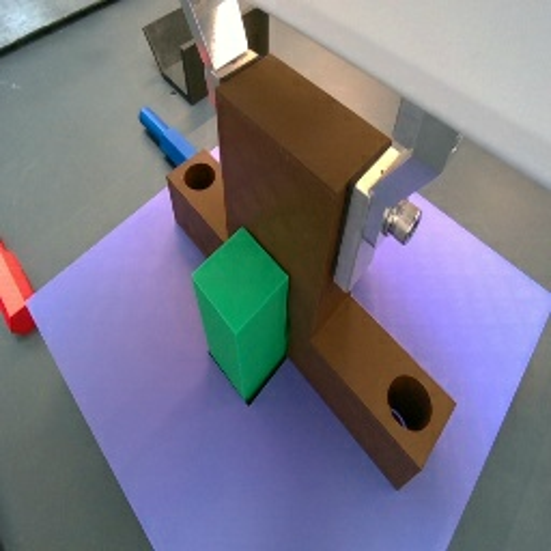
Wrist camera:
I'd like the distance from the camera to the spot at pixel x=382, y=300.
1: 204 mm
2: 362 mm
1

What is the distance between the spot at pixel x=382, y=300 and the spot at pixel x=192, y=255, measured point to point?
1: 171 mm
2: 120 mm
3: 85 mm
2

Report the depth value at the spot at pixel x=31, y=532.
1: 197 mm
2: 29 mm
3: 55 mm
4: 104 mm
1

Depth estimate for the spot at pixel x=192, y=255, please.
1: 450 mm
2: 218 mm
2

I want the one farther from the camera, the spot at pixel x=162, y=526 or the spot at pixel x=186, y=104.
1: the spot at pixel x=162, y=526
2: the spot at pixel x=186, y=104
2

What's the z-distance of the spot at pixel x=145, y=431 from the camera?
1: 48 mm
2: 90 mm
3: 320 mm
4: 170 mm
4

